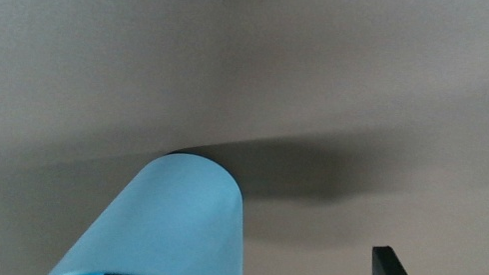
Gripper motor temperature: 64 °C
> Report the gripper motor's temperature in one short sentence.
The gripper motor is at 64 °C.
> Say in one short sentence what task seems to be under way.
The gripper seems to be handling or approaching a smooth, rounded item, though the exact task isn't clear.
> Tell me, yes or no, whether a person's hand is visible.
No, none is visible.
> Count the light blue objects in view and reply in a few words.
Just one.
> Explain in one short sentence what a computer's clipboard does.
It temporarily holds copied or cut data so it can be pasted elsewhere.
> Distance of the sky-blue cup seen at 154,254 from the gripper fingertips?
4.9 cm.
